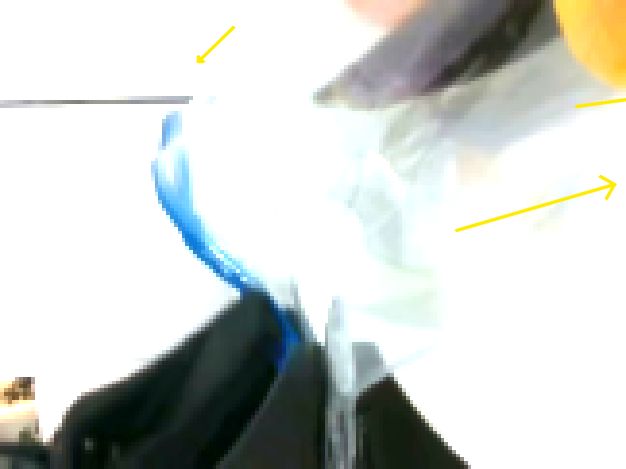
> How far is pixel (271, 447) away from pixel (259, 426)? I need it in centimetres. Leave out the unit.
0.6
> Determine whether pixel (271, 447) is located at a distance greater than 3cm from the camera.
yes
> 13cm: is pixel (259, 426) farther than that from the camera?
no
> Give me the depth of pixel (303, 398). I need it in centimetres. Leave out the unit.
9.3
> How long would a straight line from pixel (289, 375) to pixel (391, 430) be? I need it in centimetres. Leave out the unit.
2.1
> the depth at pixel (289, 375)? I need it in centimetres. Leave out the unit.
10.0
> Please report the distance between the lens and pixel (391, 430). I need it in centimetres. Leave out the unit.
8.6
